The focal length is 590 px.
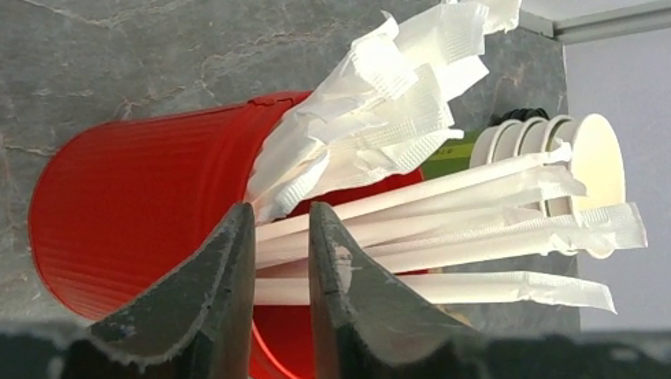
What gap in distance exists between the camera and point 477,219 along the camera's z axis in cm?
22.7

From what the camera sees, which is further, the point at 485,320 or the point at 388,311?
the point at 485,320

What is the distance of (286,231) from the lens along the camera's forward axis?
7.05 inches

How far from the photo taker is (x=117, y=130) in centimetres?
26.4

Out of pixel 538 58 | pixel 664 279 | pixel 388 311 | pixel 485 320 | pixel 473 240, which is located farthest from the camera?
pixel 664 279

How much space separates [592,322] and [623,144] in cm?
23.2

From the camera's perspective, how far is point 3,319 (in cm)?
26.2

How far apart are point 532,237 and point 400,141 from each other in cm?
10.1

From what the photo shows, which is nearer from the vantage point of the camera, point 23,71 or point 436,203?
point 436,203

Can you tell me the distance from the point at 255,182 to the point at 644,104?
719 millimetres

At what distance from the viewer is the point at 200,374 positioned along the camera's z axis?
64 mm

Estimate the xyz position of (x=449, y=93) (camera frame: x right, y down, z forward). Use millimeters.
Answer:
(27, -23, 144)

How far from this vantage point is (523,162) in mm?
227

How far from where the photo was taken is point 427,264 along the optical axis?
0.767ft

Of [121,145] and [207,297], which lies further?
[121,145]

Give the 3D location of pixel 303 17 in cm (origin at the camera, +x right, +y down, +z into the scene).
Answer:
(-2.3, -12.2, 41.0)

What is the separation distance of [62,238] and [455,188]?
16.6 cm

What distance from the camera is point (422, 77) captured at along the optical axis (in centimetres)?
13.3

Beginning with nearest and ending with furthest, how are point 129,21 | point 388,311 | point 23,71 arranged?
point 388,311, point 23,71, point 129,21

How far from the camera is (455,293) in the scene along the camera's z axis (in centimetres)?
23.2

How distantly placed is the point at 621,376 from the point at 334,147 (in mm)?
111

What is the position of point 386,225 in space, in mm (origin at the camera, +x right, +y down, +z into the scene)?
(20, 14, 237)
